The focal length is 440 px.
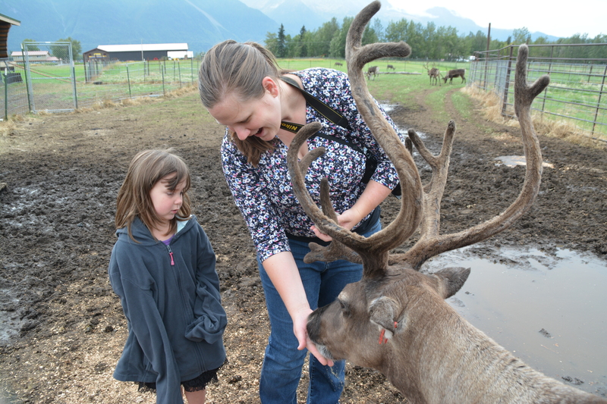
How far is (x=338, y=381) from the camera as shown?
271 centimetres

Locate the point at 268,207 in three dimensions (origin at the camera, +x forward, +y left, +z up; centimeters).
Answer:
(241, 19, -3)

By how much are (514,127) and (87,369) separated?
1269cm

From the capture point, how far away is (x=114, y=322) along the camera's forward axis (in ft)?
13.3

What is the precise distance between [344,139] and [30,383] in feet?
9.92

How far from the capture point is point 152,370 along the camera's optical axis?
8.45 feet

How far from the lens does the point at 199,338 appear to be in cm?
260

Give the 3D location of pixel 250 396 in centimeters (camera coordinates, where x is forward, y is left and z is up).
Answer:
(325, 39, -145)

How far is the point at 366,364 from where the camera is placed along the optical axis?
86.8 inches

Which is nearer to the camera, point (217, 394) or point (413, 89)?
point (217, 394)

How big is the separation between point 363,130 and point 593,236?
4.71 meters

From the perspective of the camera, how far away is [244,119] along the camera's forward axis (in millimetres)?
2027

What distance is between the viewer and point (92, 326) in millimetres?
3990

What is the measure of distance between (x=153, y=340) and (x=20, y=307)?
2636 mm

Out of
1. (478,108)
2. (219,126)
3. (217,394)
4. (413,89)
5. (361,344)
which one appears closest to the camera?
(361,344)

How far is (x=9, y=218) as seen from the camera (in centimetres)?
623

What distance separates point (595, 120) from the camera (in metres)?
11.1

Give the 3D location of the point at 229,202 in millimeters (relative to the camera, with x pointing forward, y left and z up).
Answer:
(7000, 1190, 0)

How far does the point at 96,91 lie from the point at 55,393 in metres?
20.7

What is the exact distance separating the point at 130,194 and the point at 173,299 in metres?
0.68

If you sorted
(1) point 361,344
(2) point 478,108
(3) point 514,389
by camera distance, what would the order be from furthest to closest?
(2) point 478,108 > (1) point 361,344 > (3) point 514,389

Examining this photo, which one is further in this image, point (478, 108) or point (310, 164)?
point (478, 108)

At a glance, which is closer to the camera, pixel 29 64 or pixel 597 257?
pixel 597 257
